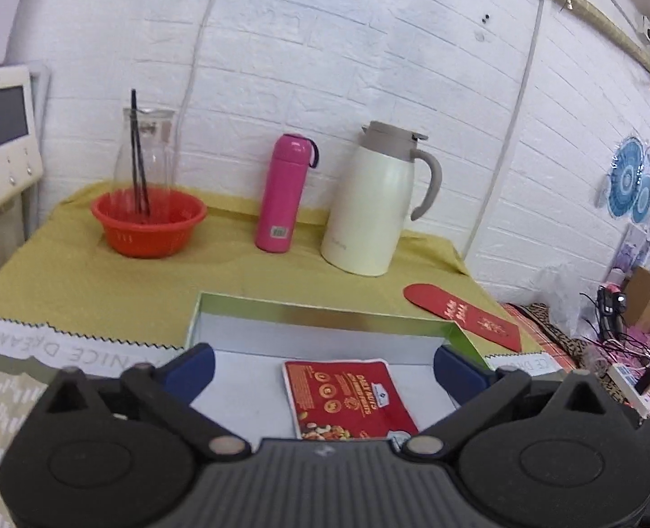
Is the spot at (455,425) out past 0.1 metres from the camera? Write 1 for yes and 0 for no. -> 0
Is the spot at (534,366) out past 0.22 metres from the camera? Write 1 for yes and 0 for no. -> 1
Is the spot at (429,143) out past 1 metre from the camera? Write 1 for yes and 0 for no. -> 0
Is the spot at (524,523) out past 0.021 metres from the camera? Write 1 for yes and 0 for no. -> 1
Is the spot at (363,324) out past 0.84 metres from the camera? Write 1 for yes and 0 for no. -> 0
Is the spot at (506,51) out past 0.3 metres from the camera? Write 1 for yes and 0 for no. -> 1
